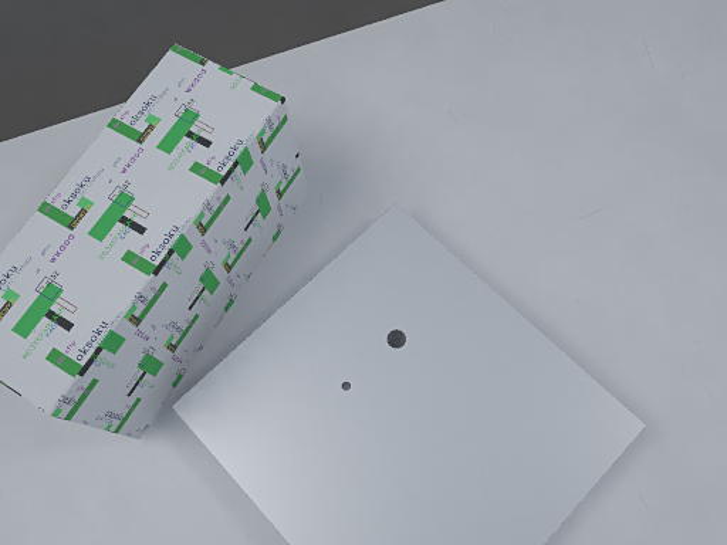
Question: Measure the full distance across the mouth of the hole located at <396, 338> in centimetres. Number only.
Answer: 1.0

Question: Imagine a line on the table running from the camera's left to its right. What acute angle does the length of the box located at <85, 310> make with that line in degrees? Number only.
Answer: 60

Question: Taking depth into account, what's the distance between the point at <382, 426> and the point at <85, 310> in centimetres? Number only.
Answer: 15.2

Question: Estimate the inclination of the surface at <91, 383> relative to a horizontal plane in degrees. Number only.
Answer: 90

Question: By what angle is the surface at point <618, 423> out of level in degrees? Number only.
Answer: 0

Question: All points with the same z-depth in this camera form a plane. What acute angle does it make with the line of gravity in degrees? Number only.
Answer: 70

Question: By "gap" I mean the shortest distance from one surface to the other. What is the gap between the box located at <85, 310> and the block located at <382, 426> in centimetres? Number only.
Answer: 1.1

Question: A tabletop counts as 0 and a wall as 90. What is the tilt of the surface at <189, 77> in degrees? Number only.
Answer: 0

